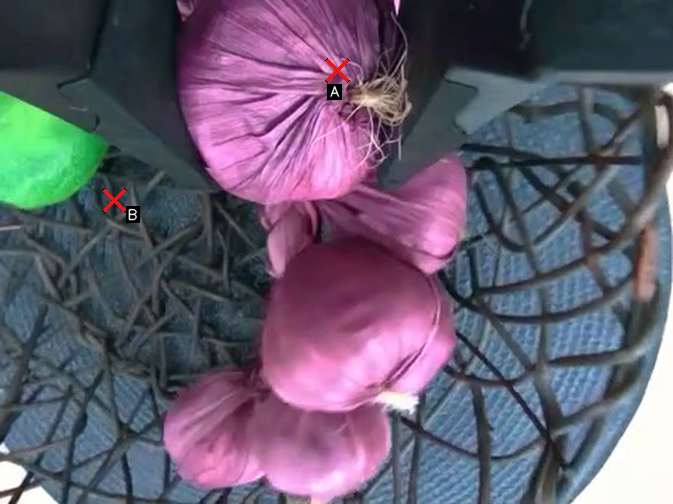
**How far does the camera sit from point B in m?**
0.225 metres

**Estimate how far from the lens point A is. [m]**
0.080 metres

